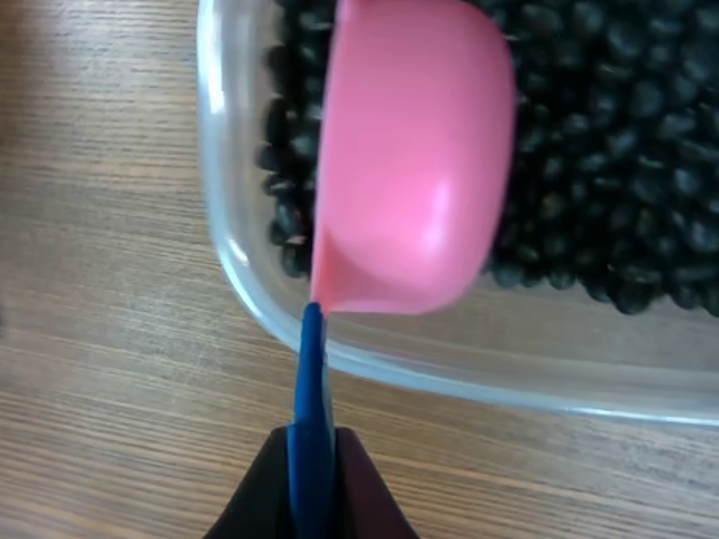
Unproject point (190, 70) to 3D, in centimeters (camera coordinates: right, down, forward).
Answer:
(-6.1, -7.3, 17.7)

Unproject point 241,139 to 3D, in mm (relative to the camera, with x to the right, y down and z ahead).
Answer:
(-28, -30, 115)

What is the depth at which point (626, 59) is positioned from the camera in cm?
12.4

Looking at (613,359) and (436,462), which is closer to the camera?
(613,359)

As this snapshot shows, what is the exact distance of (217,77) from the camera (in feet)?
0.347

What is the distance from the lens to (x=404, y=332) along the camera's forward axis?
208 millimetres

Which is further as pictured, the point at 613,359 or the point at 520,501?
the point at 520,501

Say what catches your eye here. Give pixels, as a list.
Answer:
- clear container (568,385)

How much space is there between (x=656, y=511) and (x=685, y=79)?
18.7 centimetres

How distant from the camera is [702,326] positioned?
7.40 inches

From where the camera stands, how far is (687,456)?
0.694 feet

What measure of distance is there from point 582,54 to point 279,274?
9.2 cm

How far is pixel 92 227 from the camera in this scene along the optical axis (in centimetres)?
21.2

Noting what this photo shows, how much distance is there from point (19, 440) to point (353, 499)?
0.310m

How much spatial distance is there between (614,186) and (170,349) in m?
0.194

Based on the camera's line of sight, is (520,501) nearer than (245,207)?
No

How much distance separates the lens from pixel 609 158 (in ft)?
0.455

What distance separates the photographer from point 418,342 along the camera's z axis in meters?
0.209
